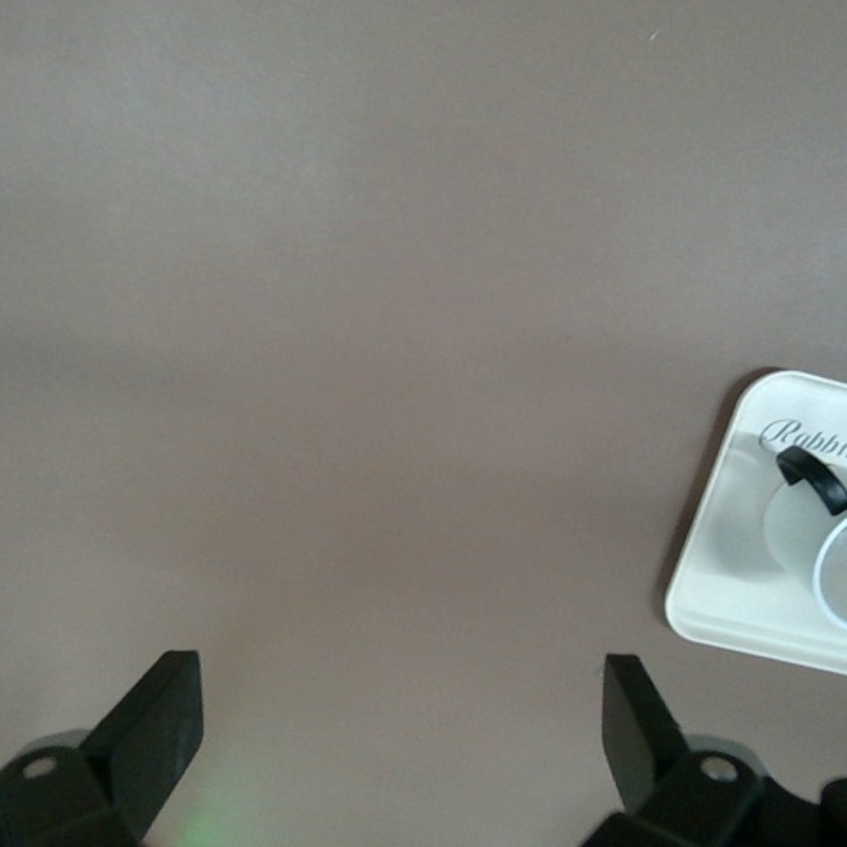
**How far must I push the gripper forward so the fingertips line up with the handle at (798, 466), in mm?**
roughly 286 millimetres

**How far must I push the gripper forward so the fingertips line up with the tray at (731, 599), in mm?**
roughly 363 millimetres

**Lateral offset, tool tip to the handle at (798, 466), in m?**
0.242 metres to the right

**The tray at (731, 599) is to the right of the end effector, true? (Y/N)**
Y

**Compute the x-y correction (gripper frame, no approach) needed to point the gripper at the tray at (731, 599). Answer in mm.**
234 millimetres to the right and 102 millimetres down

